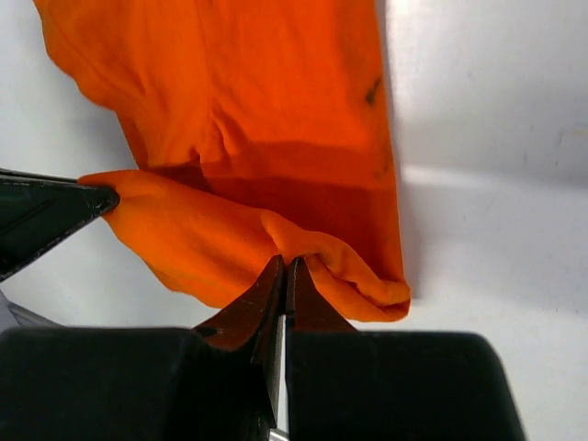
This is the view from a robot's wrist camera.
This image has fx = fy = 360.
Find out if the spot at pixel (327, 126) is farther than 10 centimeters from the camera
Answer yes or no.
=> yes
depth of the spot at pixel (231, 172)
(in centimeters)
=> 21.9 centimeters
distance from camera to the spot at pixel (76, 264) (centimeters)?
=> 43.3 centimeters
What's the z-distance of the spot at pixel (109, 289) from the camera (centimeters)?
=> 42.3 centimeters
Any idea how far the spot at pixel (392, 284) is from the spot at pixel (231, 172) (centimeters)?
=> 11.4 centimeters
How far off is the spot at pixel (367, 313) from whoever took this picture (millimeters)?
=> 197 millimeters
